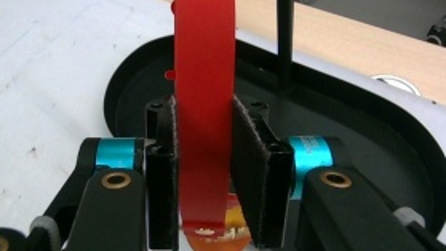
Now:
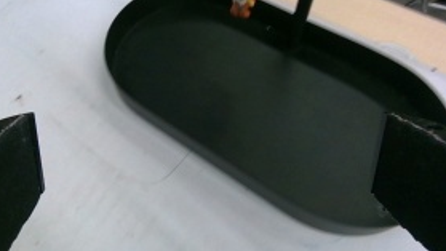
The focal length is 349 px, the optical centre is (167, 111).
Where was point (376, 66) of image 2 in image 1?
[367, 103]
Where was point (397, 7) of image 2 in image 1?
[398, 36]
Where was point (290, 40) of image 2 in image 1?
[280, 82]
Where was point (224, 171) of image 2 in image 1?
hidden
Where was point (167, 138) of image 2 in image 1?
hidden
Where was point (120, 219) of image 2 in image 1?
out of view
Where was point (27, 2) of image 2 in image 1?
[44, 59]
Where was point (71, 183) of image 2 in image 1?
hidden
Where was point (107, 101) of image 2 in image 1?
hidden
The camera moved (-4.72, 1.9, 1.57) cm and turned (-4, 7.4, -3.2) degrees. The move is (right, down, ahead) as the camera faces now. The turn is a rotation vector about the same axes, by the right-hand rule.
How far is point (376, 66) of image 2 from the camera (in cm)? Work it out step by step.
Same point in image 1: (367, 103)
Lens distortion: small
Without the rotation = (367, 103) rotated by (4, -7.4, 3.2) degrees = (312, 89)
Disparity in x = 312 - 376 = -64 px
Pixels from centre = 312 - 167 = 145 px
Depth = (focal length * move right - pixels from centre * move ahead) / disparity = (349 * (-4.72) - 145 * 1.57) / (-64) = (-1647.28 - 227.65) / (-64) = -1874.93 / (-64) = 29.3 cm
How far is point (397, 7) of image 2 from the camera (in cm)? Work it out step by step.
Same point in image 1: (398, 36)
Lens distortion: small
Without the rotation = (398, 36) rotated by (4, -7.4, 3.2) degrees = (345, 28)
Disparity in x = 345 - 397 = -52 px
Pixels from centre = 345 - 167 = 178 px
Depth = (focal length * move right - pixels from centre * move ahead) / disparity = (349 * (-4.72) - 178 * 1.57) / (-52) = (-1647.28 - 279.46) / (-52) = -1926.74 / (-52) = 37.1 cm
